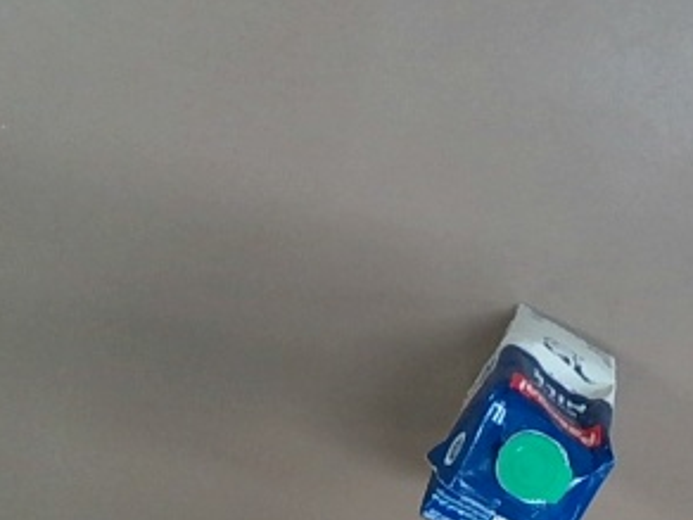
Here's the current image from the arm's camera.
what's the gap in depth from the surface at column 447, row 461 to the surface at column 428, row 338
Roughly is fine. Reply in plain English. Close to 19 cm.
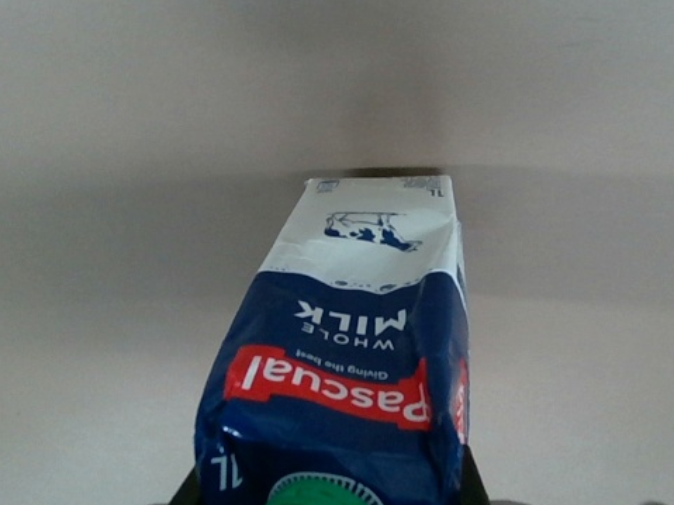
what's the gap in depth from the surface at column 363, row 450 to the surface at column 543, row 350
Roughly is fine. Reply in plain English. Close to 21 cm.
